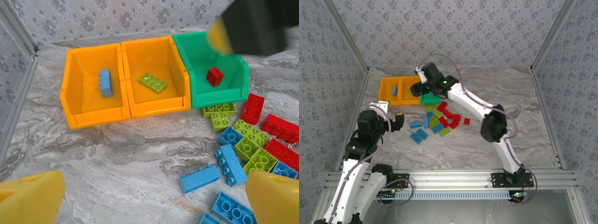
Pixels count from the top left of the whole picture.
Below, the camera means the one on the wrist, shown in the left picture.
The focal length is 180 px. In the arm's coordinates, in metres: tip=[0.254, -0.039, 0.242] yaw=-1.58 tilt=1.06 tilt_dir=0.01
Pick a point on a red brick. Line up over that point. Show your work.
Red brick: pixel (215, 76)
Where the gripper would land: (159, 221)
Offset right in the image ≈ 0.131 m
Offset up in the image ≈ 0.280 m
Image right, in the arm's axes = (cos(yaw), sin(yaw)) = (cos(-1.58), sin(-1.58)) = (-0.009, -1.000)
Image up, in the arm's axes = (-sin(yaw), cos(yaw)) = (1.000, -0.009)
Move = offset right * image right + offset up * image up = 0.131 * (-0.009, -1.000) + 0.280 * (1.000, -0.009) = (0.279, -0.134) m
New position = tip + move = (0.254, -0.039) + (0.279, -0.134) = (0.533, -0.173) m
Length of the move = sqrt(0.279^2 + (-0.134)^2) = 0.310 m
Lined up already (within 0.02 m)? 0.310 >= 0.02, so no
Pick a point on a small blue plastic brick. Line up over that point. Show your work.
Small blue plastic brick: pixel (106, 84)
Where the gripper would land: (159, 221)
Offset right in the image ≈ -0.111 m
Offset up in the image ≈ 0.260 m
Image right, in the arm's axes = (cos(yaw), sin(yaw)) = (cos(-1.58), sin(-1.58)) = (-0.009, -1.000)
Image up, in the arm's axes = (-sin(yaw), cos(yaw)) = (1.000, -0.009)
Move = offset right * image right + offset up * image up = -0.111 * (-0.009, -1.000) + 0.260 * (1.000, -0.009) = (0.261, 0.109) m
New position = tip + move = (0.254, -0.039) + (0.261, 0.109) = (0.515, 0.070) m
Length of the move = sqrt(0.261^2 + 0.109^2) = 0.283 m
Lined up already (within 0.02 m)? 0.283 >= 0.02, so no
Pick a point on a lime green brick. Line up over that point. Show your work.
Lime green brick: pixel (152, 82)
Where the gripper would land: (159, 221)
Offset right in the image ≈ -0.009 m
Offset up in the image ≈ 0.280 m
Image right, in the arm's axes = (cos(yaw), sin(yaw)) = (cos(-1.58), sin(-1.58)) = (-0.009, -1.000)
Image up, in the arm's axes = (-sin(yaw), cos(yaw)) = (1.000, -0.009)
Move = offset right * image right + offset up * image up = -0.009 * (-0.009, -1.000) + 0.280 * (1.000, -0.009) = (0.280, 0.006) m
New position = tip + move = (0.254, -0.039) + (0.280, 0.006) = (0.534, -0.033) m
Length of the move = sqrt(0.280^2 + 0.006^2) = 0.280 m
Lined up already (within 0.02 m)? 0.280 >= 0.02, so no
